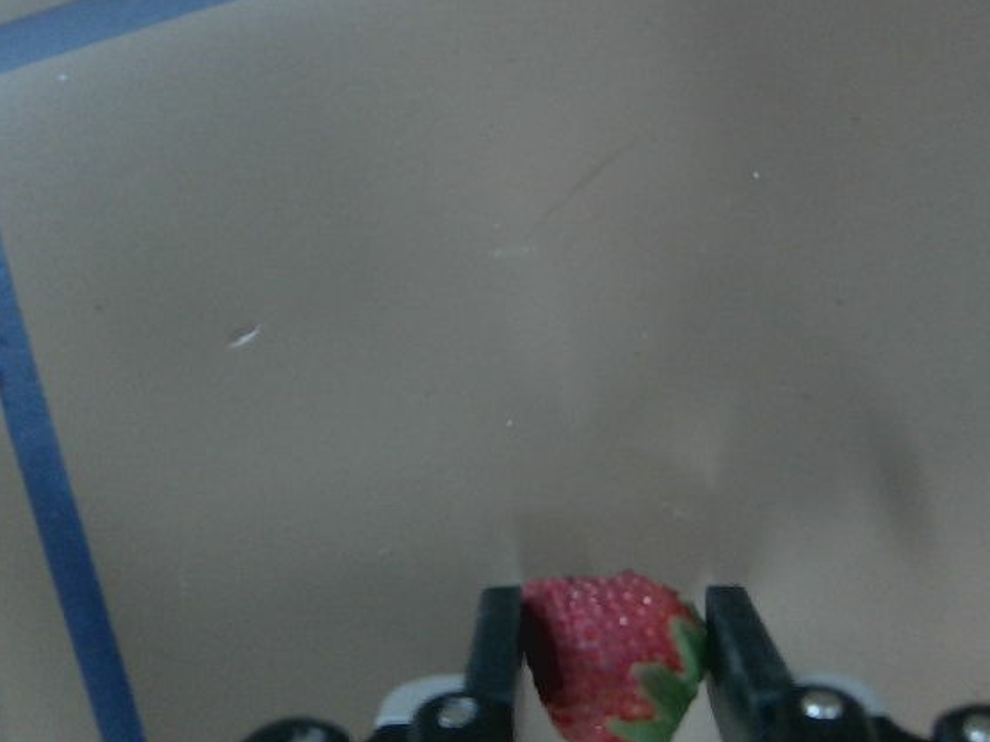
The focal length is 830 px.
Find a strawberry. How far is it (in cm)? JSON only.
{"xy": [613, 645], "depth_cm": 14.2}
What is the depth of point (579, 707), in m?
0.14
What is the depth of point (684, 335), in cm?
17.1
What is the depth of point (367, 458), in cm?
17.4
